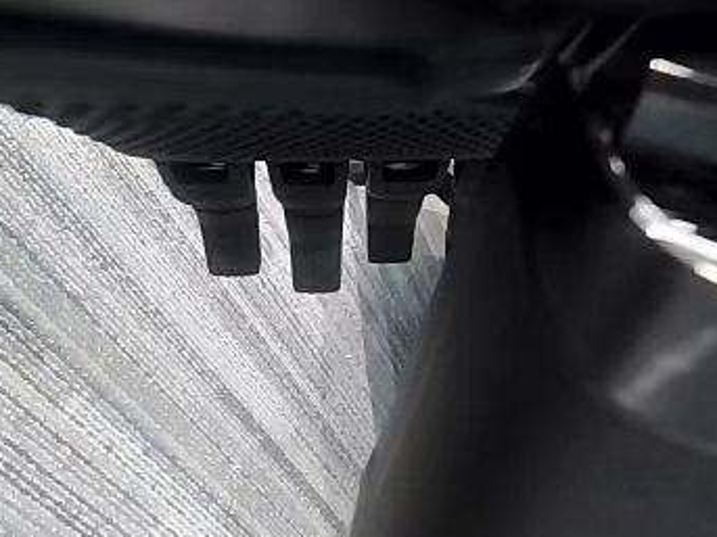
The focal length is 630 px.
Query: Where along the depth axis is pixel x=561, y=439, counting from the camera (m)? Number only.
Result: 0.061
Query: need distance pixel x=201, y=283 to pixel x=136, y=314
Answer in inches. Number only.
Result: 2.0
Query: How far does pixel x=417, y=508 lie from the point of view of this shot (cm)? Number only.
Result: 7.5
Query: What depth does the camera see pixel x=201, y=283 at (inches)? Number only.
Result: 14.9
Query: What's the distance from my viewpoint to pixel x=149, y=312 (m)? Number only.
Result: 0.343
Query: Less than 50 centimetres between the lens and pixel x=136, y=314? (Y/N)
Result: Y
